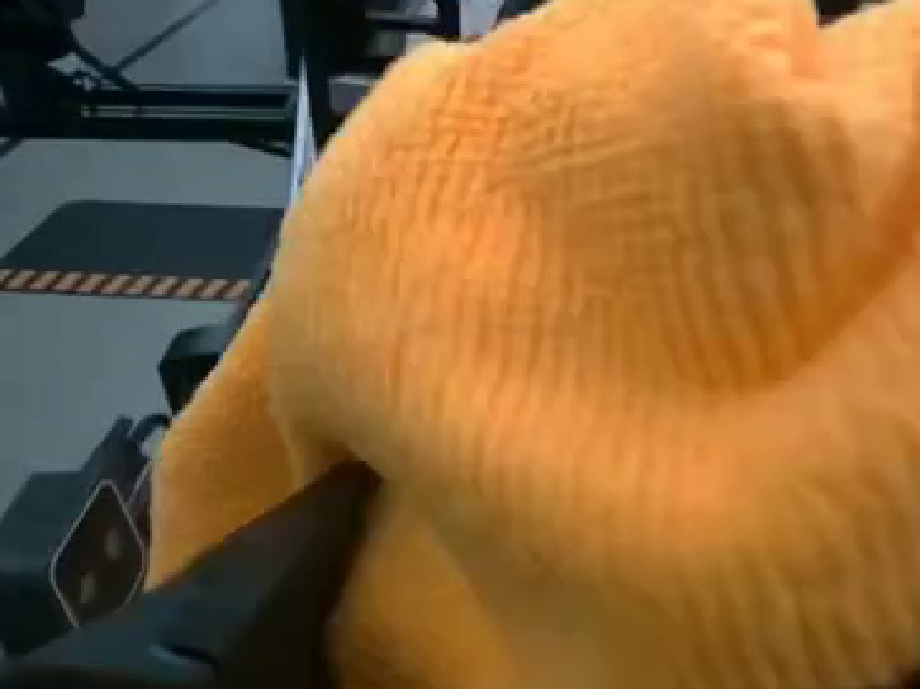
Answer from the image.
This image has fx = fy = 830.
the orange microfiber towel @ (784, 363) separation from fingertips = 4.9 cm
